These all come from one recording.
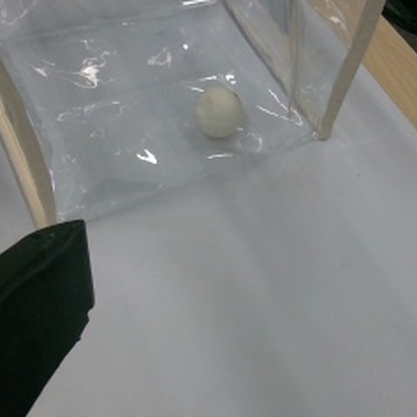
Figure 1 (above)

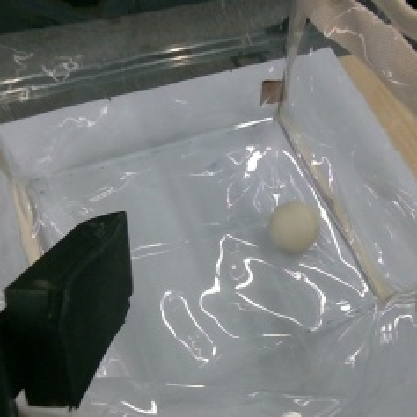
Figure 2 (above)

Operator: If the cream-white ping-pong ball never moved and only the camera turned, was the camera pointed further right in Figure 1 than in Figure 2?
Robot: Yes
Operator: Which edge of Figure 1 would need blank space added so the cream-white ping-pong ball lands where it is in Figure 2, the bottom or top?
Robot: Top
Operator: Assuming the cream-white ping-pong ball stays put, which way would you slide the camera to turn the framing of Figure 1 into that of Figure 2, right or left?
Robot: Left
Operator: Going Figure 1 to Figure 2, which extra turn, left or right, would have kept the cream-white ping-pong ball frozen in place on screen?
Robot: Right
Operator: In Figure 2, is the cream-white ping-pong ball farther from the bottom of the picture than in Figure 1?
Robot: No
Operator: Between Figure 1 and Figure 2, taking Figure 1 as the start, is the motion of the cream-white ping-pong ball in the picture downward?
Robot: Yes
